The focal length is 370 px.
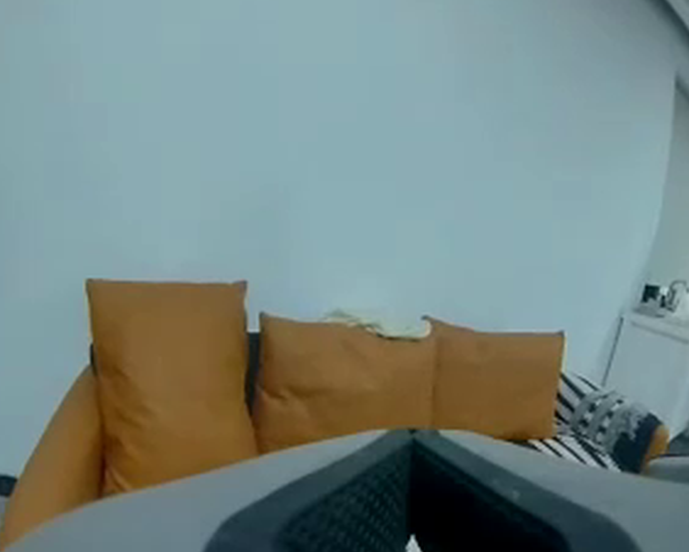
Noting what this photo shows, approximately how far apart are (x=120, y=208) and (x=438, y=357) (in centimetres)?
95.5

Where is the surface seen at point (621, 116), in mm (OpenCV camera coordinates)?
(1381, -812, 1442)

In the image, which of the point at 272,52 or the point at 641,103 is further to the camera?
the point at 641,103

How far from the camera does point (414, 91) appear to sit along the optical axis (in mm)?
1066

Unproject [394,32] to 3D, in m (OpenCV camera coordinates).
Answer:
(0.136, -0.755, 1.002)

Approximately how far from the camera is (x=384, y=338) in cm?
100.3

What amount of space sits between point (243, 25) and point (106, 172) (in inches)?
20.41

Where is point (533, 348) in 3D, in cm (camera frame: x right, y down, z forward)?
(62.1, 24.8, 111.2)

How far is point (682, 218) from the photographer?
209.0cm

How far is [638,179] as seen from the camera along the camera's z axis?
1.578 m

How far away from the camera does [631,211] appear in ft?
5.235

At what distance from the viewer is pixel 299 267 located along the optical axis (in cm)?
106.5

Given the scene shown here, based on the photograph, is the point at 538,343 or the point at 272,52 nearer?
the point at 272,52

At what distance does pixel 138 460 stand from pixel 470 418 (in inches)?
35.36

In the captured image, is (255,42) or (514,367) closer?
(255,42)

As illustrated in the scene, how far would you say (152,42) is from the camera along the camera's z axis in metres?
0.806

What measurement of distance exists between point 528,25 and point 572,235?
36.51 inches

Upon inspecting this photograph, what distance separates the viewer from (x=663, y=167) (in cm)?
166.3

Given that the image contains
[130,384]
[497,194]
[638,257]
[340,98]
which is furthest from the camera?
[638,257]

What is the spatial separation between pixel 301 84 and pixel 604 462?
4.934ft

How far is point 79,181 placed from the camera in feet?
2.705

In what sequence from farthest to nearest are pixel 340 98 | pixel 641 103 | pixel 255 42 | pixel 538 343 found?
pixel 641 103, pixel 538 343, pixel 340 98, pixel 255 42

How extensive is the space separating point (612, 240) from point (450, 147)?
1123 mm
